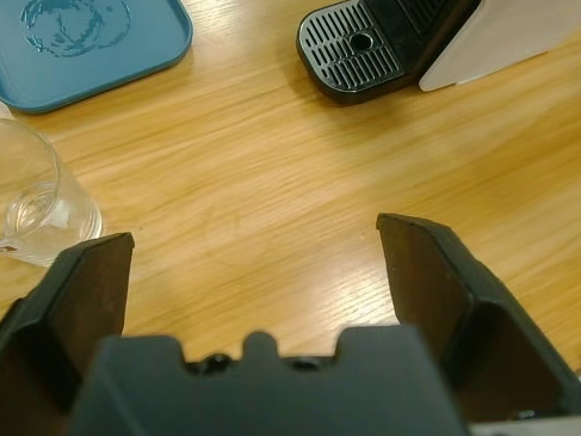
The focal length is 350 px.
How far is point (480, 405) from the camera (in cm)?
7.9
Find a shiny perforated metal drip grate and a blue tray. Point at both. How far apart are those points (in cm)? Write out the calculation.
Shiny perforated metal drip grate: pixel (344, 45), depth ≈ 29.7 cm
Blue tray: pixel (66, 25), depth ≈ 29.9 cm
Difference across the image ≈ 23.6 cm
Depth difference = 29.9 - 29.7 = 0.2 cm
Total distance = √(difference across the image² + depth difference²) = √(23.6² + 0.2²) = 23.6 cm
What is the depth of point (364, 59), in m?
0.297
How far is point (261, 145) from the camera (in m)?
0.299
